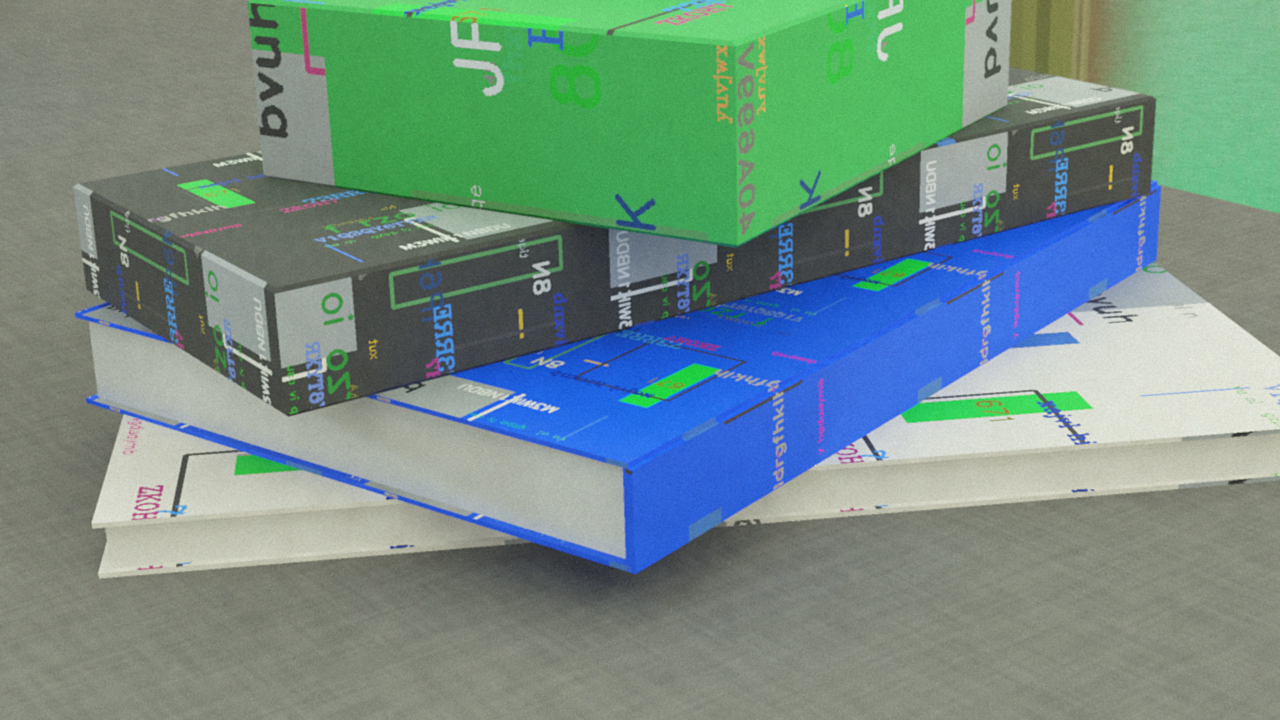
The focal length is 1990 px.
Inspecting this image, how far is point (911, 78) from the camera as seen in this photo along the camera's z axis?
405mm

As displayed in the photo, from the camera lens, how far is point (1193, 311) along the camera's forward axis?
0.449 metres

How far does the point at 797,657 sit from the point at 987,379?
0.108m

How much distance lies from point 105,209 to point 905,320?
161 millimetres

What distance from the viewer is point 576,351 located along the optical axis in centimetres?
37.5

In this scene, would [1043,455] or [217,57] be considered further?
[217,57]

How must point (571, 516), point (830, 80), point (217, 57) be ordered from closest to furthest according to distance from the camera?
point (571, 516) → point (830, 80) → point (217, 57)

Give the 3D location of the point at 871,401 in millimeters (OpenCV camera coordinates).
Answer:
(45, 8, 384)

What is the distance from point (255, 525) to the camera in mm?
361

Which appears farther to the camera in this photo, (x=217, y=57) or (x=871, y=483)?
(x=217, y=57)

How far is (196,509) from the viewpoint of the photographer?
1.180 feet

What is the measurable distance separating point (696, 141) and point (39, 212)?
0.312 meters

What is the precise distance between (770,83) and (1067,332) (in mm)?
118

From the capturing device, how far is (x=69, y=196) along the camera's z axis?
61.4cm

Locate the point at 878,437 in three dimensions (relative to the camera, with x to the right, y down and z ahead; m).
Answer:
(0.046, 0.015, 0.383)

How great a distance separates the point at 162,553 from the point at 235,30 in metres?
0.555

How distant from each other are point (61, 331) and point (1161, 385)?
26.4 centimetres

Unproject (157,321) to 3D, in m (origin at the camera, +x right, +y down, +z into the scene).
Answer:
(-0.094, -0.008, 0.388)

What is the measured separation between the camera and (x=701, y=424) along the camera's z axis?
13.35 inches

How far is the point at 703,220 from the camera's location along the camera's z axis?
0.355 m

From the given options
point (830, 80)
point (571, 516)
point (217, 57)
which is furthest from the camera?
point (217, 57)

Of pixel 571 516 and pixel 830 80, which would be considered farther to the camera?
pixel 830 80

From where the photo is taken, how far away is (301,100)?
0.397 m
